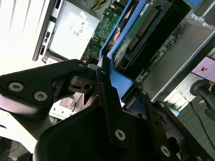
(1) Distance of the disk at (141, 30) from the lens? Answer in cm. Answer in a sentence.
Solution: The disk at (141, 30) appears at a camera distance of 12.7 cm.
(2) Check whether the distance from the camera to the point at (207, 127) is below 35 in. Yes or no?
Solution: No.
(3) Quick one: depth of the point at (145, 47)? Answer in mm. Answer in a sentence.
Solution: In camera coordinates, the point at (145, 47) has a depth of 131 mm.
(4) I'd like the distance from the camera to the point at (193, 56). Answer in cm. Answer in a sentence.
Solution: The point at (193, 56) lies at roughly 32.0 cm from the camera.
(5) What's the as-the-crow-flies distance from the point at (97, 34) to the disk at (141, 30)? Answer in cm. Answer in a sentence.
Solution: The vector from the point at (97, 34) to the disk at (141, 30) has a length of 33.4 cm.
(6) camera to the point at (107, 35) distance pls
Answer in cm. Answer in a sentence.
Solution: Measured from the camera, the point at (107, 35) is 43.9 cm away.
